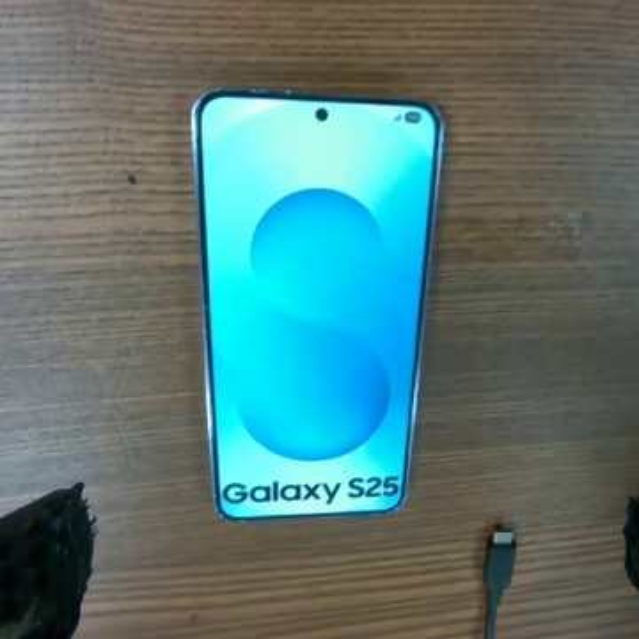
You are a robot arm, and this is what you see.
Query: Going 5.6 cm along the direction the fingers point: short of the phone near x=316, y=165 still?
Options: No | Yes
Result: Yes
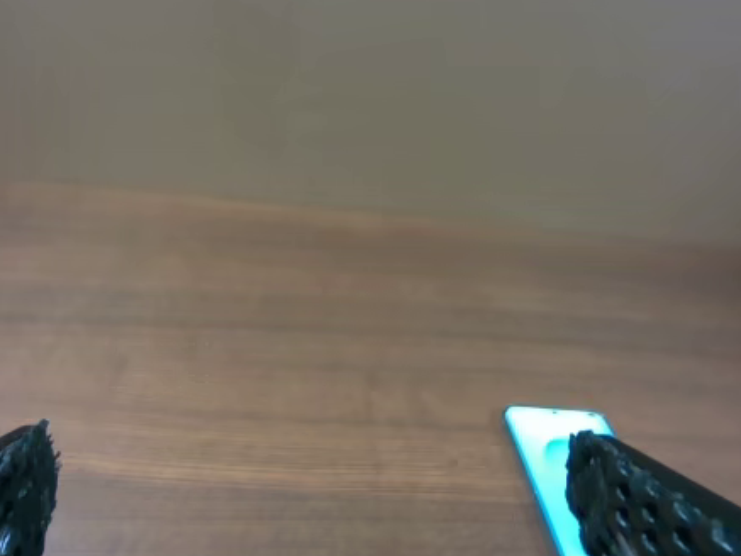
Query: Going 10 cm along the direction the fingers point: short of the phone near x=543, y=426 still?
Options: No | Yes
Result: Yes
